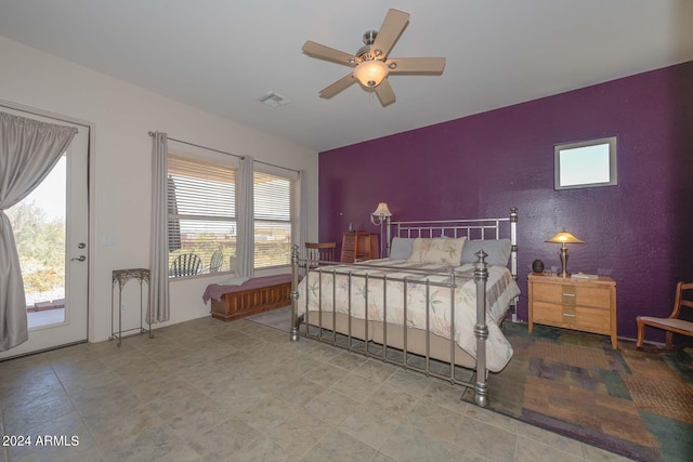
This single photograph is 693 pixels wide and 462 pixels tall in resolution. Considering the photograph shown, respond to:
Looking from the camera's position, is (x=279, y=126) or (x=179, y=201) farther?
(x=279, y=126)

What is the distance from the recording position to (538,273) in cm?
327

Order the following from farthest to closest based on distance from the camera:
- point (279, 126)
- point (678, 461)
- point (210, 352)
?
point (279, 126), point (210, 352), point (678, 461)

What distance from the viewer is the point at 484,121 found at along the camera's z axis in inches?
152

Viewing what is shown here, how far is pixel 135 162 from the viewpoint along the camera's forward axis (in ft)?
10.7

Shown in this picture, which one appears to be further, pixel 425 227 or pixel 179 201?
pixel 425 227

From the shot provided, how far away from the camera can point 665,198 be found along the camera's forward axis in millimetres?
2812

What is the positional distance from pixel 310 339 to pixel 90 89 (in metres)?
3.59

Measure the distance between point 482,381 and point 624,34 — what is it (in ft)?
10.3

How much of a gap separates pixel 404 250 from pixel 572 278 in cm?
190

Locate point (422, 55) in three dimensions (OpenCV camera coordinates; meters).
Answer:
(0.74, -1.70, 2.64)

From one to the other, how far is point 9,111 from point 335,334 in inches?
145

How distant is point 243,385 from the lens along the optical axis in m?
2.08

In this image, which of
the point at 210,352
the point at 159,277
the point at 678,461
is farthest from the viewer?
the point at 159,277

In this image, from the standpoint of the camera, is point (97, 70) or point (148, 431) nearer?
point (148, 431)

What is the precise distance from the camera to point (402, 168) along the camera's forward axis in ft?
15.3

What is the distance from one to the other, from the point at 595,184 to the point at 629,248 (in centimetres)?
78

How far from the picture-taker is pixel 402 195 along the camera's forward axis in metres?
4.68

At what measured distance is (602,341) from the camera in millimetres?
2881

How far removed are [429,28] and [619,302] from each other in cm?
351

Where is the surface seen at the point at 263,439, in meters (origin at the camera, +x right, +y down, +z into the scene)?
(-0.47, 1.18, 1.54)

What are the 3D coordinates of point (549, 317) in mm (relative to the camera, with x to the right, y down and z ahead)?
(2234, 953, 3004)

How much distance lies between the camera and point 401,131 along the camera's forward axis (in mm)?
4648
